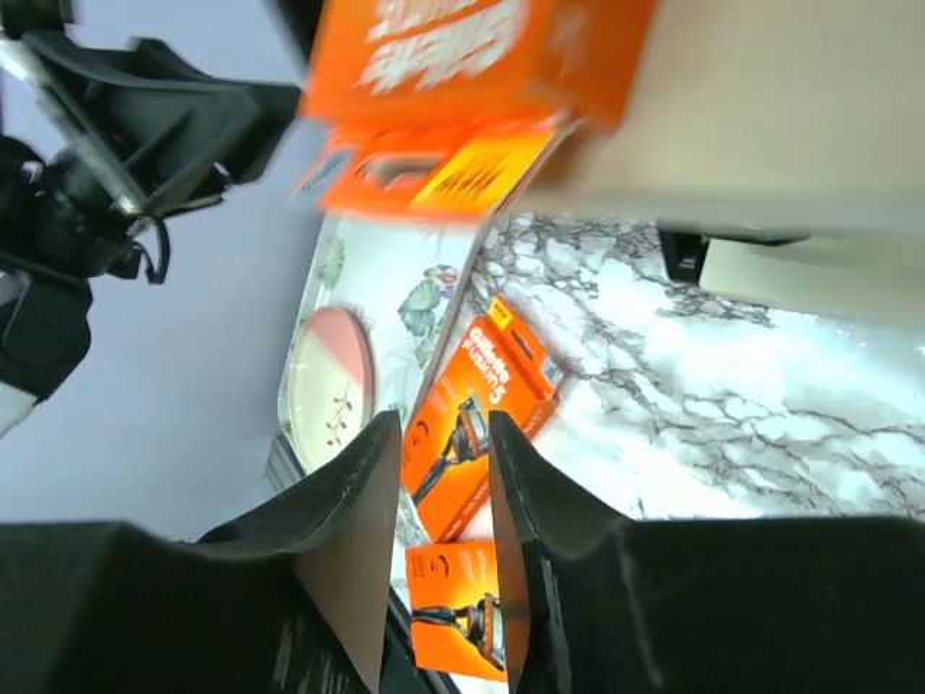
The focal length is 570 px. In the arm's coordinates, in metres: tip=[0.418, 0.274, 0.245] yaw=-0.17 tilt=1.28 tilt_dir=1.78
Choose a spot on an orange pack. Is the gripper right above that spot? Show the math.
Orange pack: at (502, 369)
Spot straight below the gripper: (799, 446)
Error right in the image ~ -0.195 m
Error up in the image ~ 0.067 m
Image right, in the arm's axes = (cos(yaw), sin(yaw)) = (cos(-0.17), sin(-0.17)) = (0.986, -0.169)
Image up, in the arm's axes = (-sin(yaw), cos(yaw)) = (0.169, 0.986)
Move = error right * image right + error up * image up = -0.195 * (0.986, -0.169) + 0.067 * (0.169, 0.986) = (-0.181, 0.099) m
Goal = tip + move = (0.418, 0.274) + (-0.181, 0.099) = (0.237, 0.373) m
Length of the move = sqrt((-0.181)**2 + 0.099**2) = 0.206 m
Lined up (within 0.02 m)? 0.206 >= 0.02, so no
